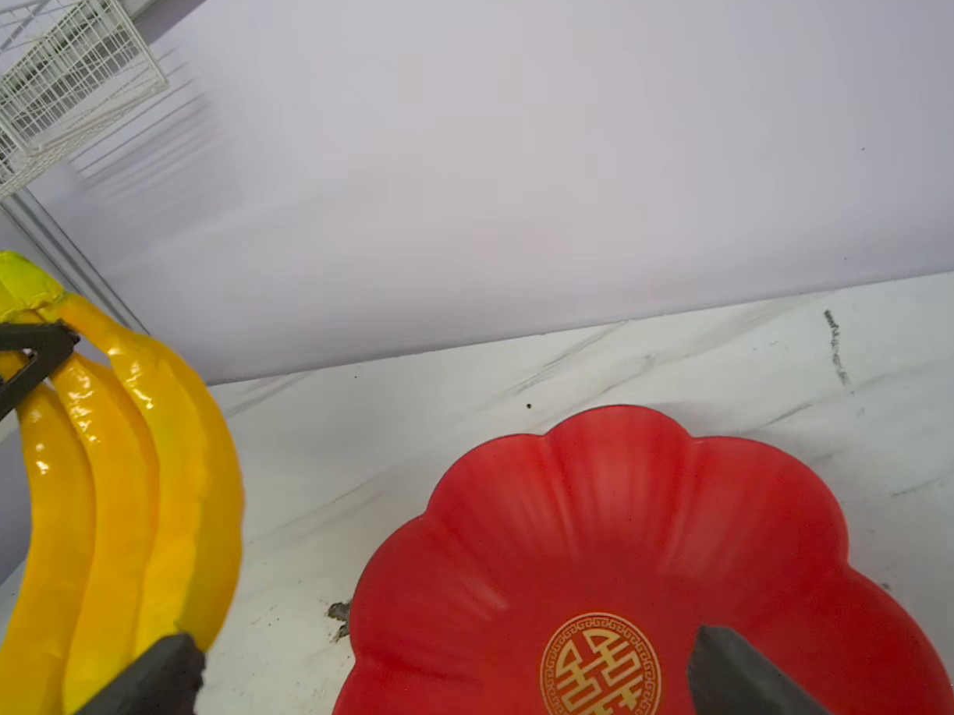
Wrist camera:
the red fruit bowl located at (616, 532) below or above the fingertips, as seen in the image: above
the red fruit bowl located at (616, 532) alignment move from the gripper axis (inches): right by 4.3, down by 5.5
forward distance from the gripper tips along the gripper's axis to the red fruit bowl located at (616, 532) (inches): 6.7
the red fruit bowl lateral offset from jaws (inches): right by 4.3
